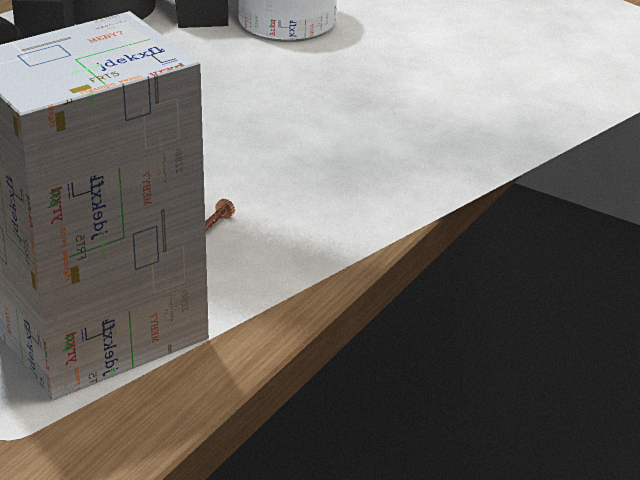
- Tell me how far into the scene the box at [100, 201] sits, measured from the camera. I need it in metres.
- 0.66m
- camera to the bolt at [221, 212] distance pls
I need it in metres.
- 0.83m
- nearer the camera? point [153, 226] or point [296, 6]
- Point [153, 226]
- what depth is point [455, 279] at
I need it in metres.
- 2.30m
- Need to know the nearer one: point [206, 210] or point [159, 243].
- Point [159, 243]
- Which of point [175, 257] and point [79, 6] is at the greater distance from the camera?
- Point [79, 6]
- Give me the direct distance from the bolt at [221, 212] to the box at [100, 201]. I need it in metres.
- 0.18m
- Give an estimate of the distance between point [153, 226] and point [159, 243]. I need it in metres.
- 0.01m
